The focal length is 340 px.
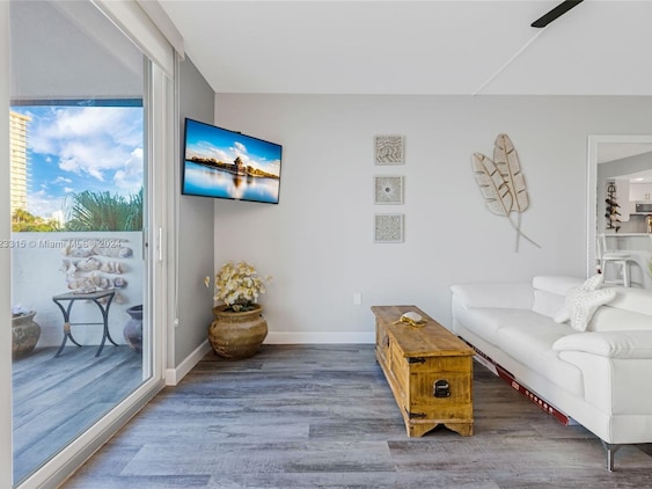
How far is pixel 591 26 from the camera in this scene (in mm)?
2338

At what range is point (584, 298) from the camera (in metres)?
2.42

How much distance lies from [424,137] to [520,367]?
2312 mm

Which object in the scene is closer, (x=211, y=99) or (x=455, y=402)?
(x=455, y=402)

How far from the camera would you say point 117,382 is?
7.04ft

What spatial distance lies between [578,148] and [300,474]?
12.8 ft

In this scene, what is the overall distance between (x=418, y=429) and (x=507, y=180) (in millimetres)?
2681

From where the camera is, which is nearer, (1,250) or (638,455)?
(1,250)

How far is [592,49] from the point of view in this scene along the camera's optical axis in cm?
262

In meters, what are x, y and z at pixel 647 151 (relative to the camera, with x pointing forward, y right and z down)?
(3.42, 3.35, -0.97)

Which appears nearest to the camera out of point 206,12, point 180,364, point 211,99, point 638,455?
point 638,455

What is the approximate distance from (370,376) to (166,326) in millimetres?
1596

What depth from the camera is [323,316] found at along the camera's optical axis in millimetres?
3568

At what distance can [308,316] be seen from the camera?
3574 millimetres

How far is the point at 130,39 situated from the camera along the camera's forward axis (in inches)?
82.5

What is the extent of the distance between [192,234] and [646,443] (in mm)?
3253

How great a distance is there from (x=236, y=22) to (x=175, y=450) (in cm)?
264

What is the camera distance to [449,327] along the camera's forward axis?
3.54m

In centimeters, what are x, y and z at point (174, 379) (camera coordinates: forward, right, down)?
(263, -113, 101)

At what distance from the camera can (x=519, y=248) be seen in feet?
11.5

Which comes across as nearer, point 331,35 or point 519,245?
point 331,35

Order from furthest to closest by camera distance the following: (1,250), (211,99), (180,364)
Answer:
(211,99) → (180,364) → (1,250)

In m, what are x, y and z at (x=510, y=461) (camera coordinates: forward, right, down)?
(1.65, 0.91, 1.07)
